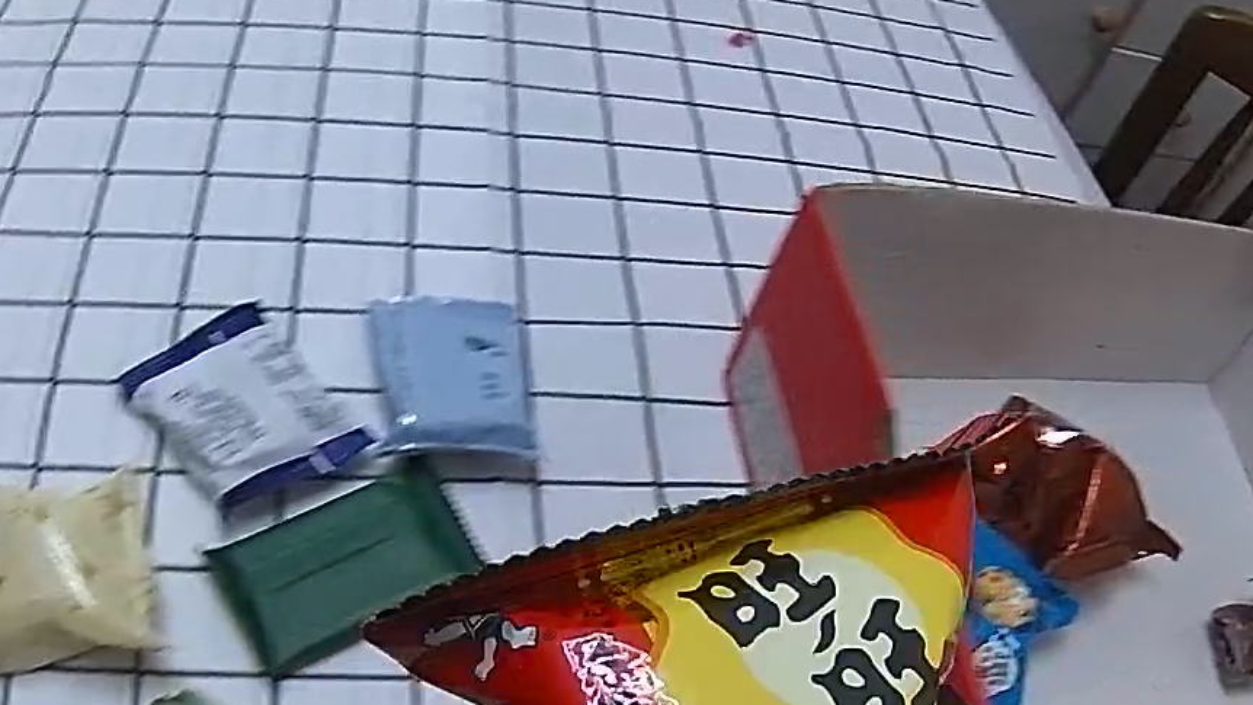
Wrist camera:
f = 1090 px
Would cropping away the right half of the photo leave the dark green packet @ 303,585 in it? Yes.
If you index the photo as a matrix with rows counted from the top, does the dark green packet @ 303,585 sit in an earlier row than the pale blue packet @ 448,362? No.
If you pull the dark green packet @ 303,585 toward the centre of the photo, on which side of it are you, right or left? Right.
